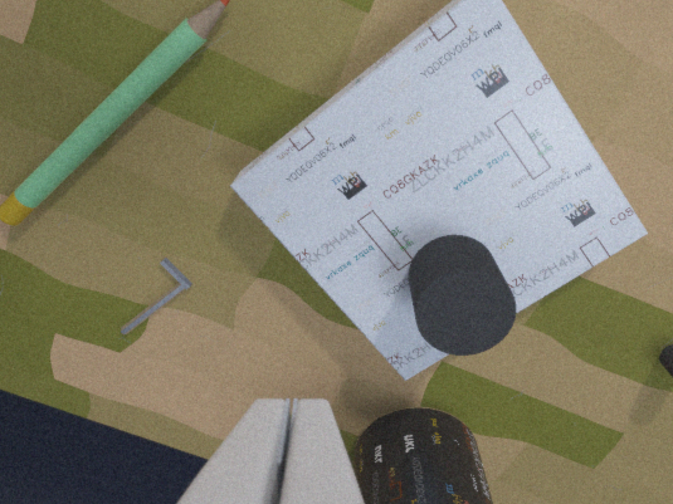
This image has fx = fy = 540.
- Can you tell me which is farther away, the pen at 112,112 or pixel 204,290?
[A] pixel 204,290
[B] the pen at 112,112
- A
- At what distance from the camera does the hex key at 162,299 appear?
[A] 39.2 cm
[B] 26.0 cm
- B
- How much distance separates the camera from the box at 439,174?
[A] 20.9 cm
[B] 10.1 cm
[C] 4.9 cm
[D] 2.4 cm
- A
- How far into the scene is the cap at 459,295, counting from the camera?
[A] 19.5 cm
[B] 38.3 cm
[C] 75.3 cm
[D] 9.9 cm
- A
- What distance separates pixel 167,104 from the cap at 459,295?
[A] 6.7 cm
[B] 30.0 cm
[C] 3.1 cm
[D] 14.1 cm
- D
- How far from the camera would you say pixel 316,86 is?
[A] 8.1 cm
[B] 21.9 cm
[C] 13.3 cm
[D] 4.9 cm
- B
- Estimate how far the pen at 112,112 lies from the box at 439,174 in the physical scene.
[A] 7.1 cm
[B] 24.7 cm
[C] 46.0 cm
[D] 13.2 cm
- D
- Estimate depth: pixel 216,221.
[A] 43.9 cm
[B] 13.8 cm
[C] 78.2 cm
[D] 24.6 cm
- D
